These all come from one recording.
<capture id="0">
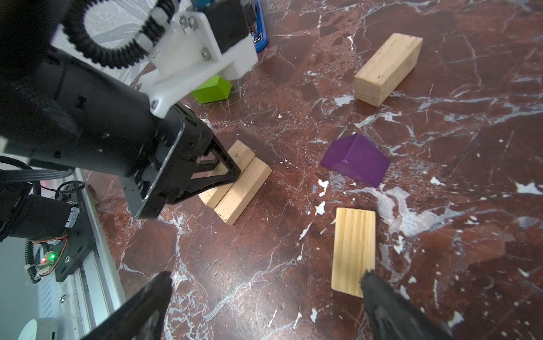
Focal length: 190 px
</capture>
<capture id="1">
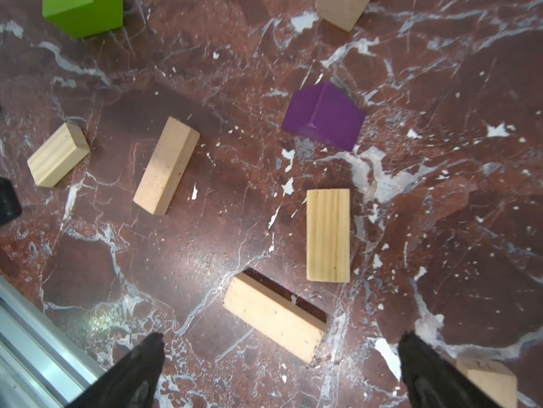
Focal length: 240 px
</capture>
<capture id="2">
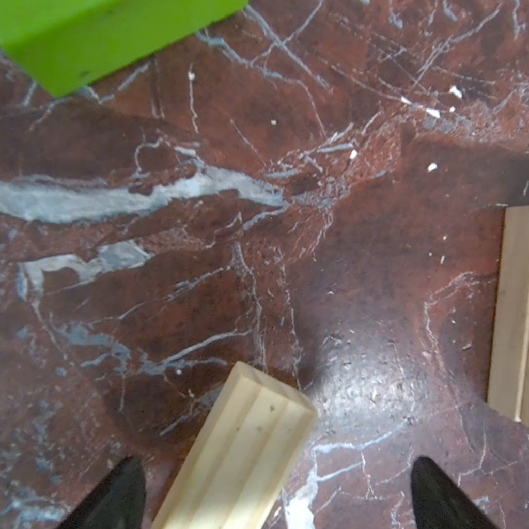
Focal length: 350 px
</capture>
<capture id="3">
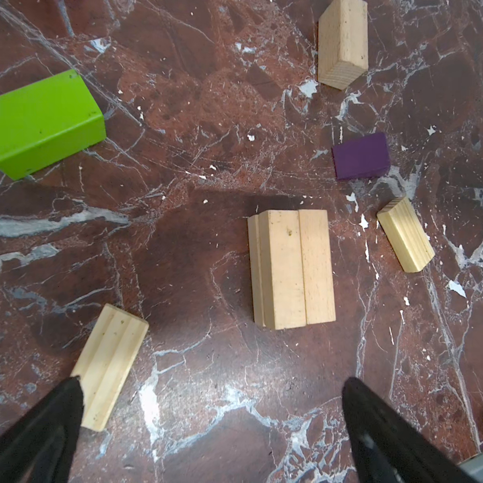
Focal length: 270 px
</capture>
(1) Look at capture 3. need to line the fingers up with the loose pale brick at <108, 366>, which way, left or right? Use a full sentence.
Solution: With the gripper as reference, the loose pale brick at <108, 366> sits to the left.
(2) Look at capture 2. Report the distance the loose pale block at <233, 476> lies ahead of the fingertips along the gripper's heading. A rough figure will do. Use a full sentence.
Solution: Along the tool axis, the loose pale block at <233, 476> sits beyond the tool tip by 9 millimeters.
